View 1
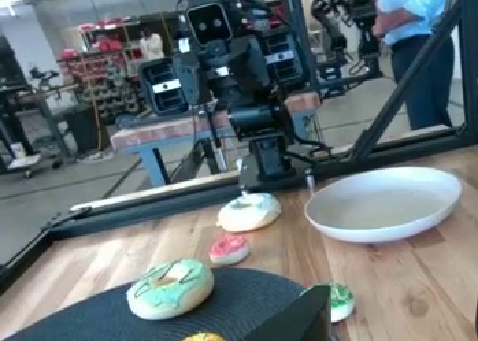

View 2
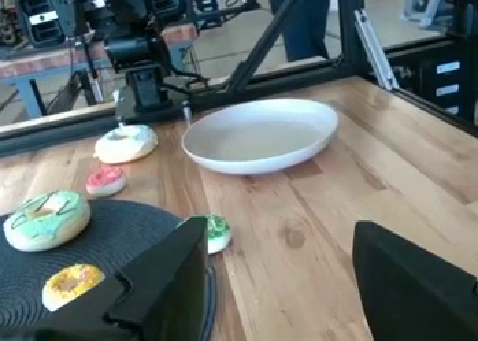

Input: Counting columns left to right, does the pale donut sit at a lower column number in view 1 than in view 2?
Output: No.
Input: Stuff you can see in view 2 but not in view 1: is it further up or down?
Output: Down.
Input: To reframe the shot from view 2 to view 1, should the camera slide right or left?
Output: Left.
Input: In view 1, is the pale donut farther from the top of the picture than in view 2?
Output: Yes.
